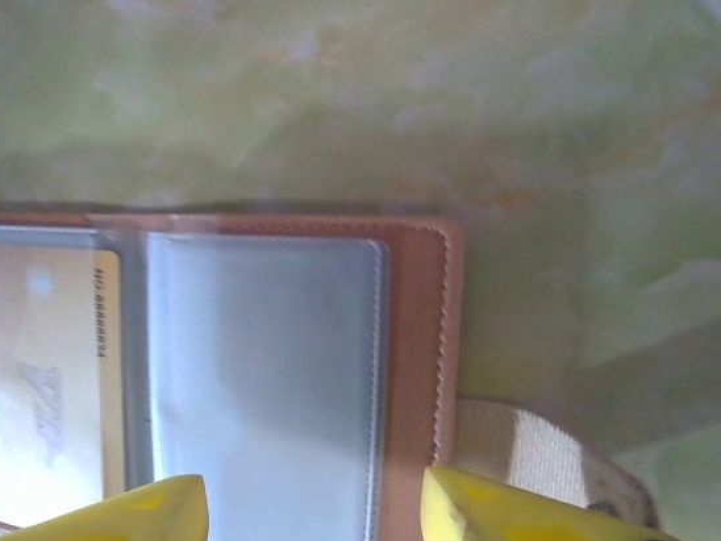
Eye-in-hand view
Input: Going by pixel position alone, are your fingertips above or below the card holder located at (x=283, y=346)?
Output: below
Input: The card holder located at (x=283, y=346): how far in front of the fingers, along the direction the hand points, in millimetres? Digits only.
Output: 43
